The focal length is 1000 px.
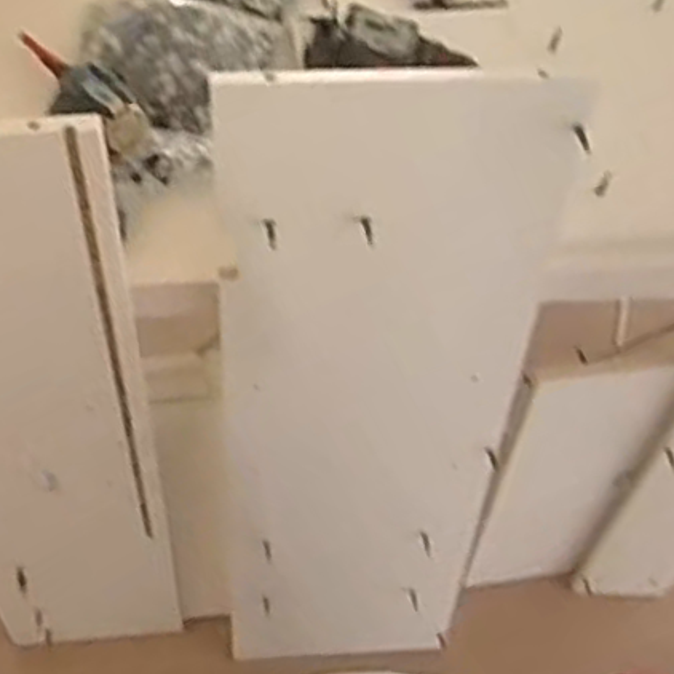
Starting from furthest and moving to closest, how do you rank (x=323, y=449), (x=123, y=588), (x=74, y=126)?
(x=123, y=588) > (x=323, y=449) > (x=74, y=126)

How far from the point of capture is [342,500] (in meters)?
1.31

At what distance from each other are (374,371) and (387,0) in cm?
45.1

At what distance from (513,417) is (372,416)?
16.6 cm

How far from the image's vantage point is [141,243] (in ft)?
3.30

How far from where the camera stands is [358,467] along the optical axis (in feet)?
4.16

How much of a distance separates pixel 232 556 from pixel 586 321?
0.67 m

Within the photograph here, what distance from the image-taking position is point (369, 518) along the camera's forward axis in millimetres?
1342

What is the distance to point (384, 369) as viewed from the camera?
112.3 cm

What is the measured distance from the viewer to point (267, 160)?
0.87 meters

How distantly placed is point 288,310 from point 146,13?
36.0cm

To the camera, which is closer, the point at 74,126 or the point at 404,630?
the point at 74,126

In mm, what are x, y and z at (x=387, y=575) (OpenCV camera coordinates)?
(72, 342, 1443)

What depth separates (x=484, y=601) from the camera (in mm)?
1665

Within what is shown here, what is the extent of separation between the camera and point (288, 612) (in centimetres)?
145.1

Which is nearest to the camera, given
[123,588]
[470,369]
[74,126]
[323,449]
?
[74,126]

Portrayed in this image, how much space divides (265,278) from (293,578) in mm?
597

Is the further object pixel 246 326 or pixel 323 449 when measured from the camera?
pixel 323 449

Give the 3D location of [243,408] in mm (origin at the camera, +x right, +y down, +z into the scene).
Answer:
(-106, 81, 1130)

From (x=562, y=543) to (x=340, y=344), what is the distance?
2.319 feet

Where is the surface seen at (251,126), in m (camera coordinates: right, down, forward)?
(-0.073, -0.179, 0.845)

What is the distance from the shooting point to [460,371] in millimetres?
1123

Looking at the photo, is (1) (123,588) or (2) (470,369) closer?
(2) (470,369)
